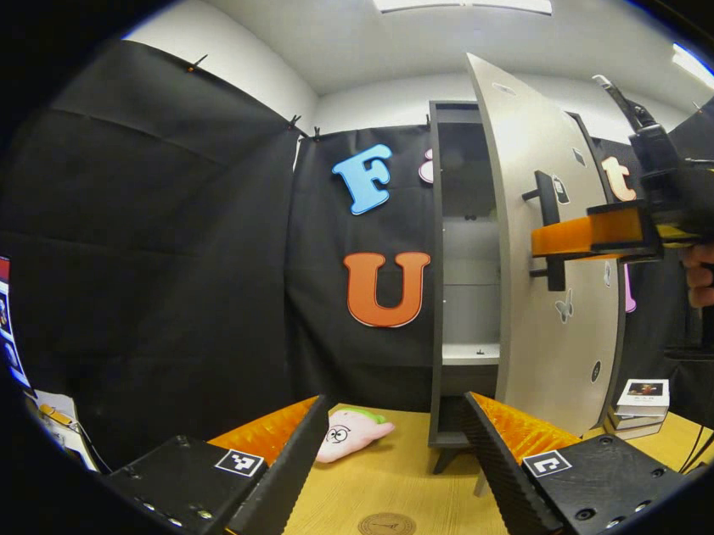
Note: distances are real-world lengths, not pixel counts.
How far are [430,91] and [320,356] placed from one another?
2047mm

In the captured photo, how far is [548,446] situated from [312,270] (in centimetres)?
100.2

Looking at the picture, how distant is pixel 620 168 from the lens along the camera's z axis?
714 millimetres

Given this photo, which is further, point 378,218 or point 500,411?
point 378,218

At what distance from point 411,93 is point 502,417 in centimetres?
217.6

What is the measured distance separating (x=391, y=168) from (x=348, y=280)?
553 millimetres

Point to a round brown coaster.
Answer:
[387,526]

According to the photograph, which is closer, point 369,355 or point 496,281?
point 496,281

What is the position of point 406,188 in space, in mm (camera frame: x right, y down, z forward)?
(184, -353, 1010)

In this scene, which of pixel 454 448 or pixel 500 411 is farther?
pixel 454 448

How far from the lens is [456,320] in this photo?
2.186 ft

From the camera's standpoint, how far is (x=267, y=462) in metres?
0.07

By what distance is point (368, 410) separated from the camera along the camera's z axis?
84.0cm

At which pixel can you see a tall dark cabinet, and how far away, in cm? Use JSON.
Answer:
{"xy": [441, 225], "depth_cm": 46.2}

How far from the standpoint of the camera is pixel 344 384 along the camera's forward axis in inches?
36.95

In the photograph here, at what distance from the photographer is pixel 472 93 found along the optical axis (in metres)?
1.43

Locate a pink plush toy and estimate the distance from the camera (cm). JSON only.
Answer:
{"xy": [354, 433], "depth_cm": 53.1}

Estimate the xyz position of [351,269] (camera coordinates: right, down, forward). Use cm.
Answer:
(-1.9, 0.7, 98.8)

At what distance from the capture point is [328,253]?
3.392 ft

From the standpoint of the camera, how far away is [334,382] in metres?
0.96
